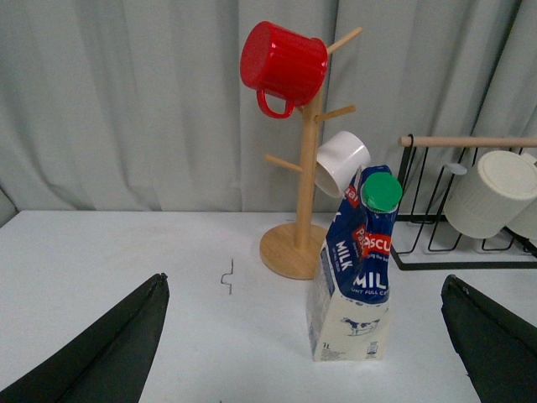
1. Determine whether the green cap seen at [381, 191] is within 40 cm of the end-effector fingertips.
Yes
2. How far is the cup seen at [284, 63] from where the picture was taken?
31.7 cm
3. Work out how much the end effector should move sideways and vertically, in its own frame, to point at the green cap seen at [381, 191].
Right 7.8 cm and down 4.9 cm
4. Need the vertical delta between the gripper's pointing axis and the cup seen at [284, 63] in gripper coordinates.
Up 2.9 cm
